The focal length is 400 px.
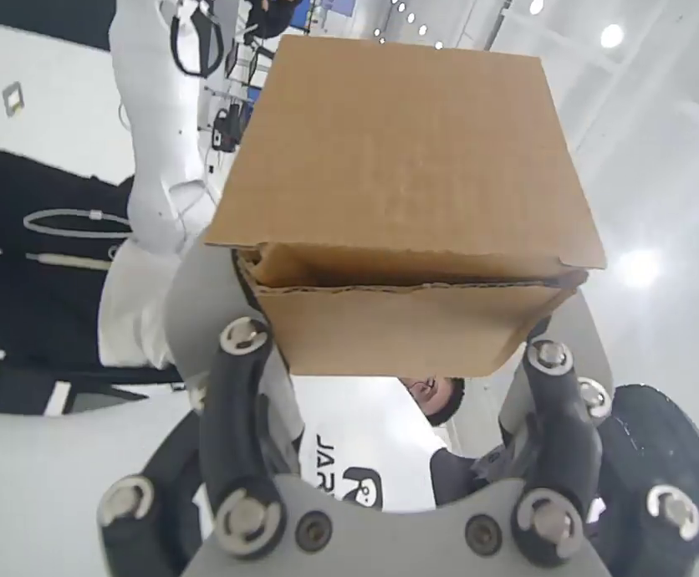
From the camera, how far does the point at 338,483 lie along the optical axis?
10.99 inches

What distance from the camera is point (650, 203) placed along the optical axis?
4374mm

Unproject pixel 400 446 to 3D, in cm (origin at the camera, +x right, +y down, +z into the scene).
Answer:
(4.2, 13.1, 34.0)

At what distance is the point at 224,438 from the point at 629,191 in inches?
234.63

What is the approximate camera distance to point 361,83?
101 millimetres

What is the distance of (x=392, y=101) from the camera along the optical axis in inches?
3.82

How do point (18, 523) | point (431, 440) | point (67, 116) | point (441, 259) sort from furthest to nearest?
point (67, 116) → point (431, 440) → point (18, 523) → point (441, 259)

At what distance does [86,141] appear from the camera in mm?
2477

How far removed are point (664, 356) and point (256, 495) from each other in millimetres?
5537

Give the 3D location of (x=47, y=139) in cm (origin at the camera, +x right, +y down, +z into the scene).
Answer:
(-151.0, -74.1, 204.2)

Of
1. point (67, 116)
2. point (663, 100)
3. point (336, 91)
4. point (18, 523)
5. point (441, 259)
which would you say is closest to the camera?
point (441, 259)

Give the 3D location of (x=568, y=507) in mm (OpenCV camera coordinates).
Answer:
(34, 34, 60)

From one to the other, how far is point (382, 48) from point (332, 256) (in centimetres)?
6.9

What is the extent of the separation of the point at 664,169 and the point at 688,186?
383 mm

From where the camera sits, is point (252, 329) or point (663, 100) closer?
point (252, 329)

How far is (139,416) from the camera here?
34.9cm

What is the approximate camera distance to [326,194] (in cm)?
8.3

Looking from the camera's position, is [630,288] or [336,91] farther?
[630,288]

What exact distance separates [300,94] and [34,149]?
8.087 ft

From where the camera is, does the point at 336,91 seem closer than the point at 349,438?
Yes

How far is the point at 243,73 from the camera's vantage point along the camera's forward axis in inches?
255.22

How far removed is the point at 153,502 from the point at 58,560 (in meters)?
0.276

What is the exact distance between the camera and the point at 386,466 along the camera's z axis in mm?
312
